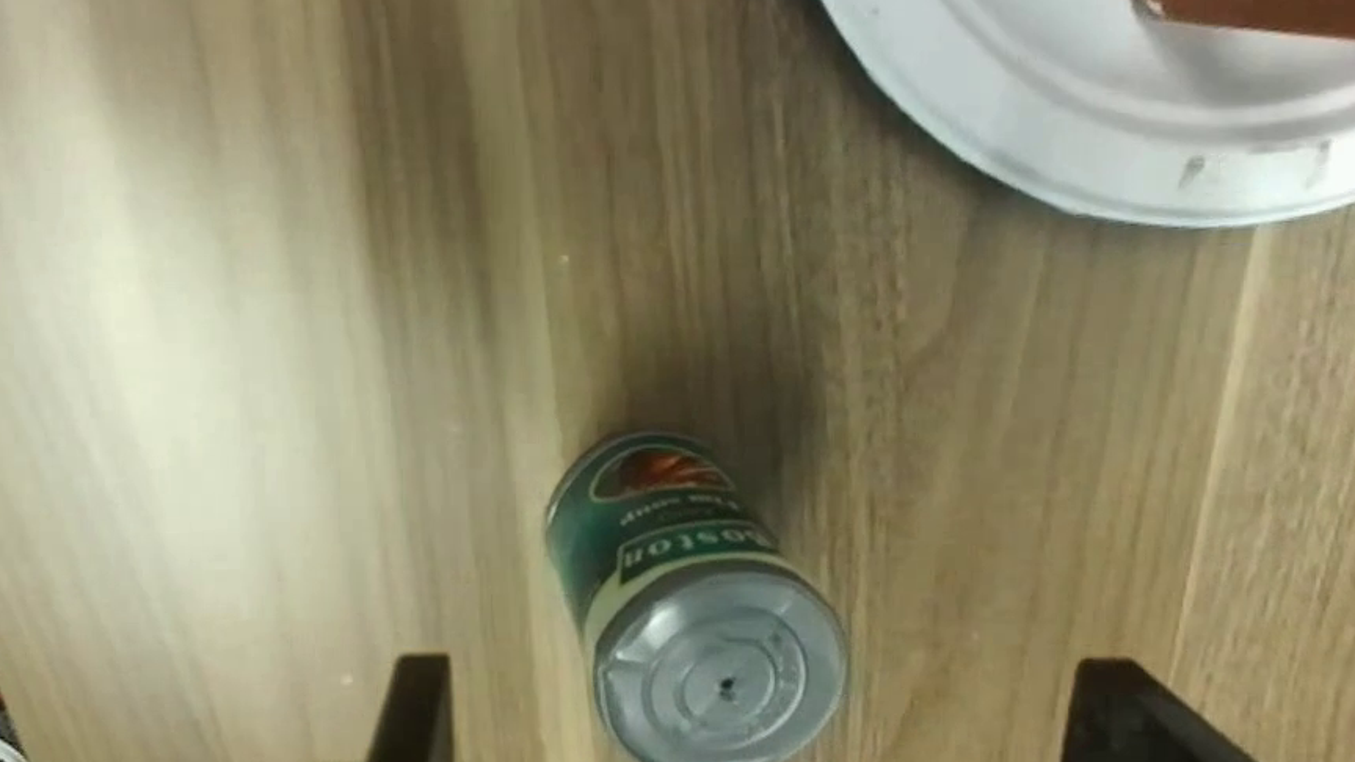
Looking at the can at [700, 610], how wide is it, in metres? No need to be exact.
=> 0.04 m.
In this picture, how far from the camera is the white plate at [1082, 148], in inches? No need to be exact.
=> 8 in.
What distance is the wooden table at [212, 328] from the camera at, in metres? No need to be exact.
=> 0.22 m.
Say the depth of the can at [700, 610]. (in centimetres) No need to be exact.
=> 19 cm.
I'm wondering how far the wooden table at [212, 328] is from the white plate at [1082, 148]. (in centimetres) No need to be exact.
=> 17 cm.
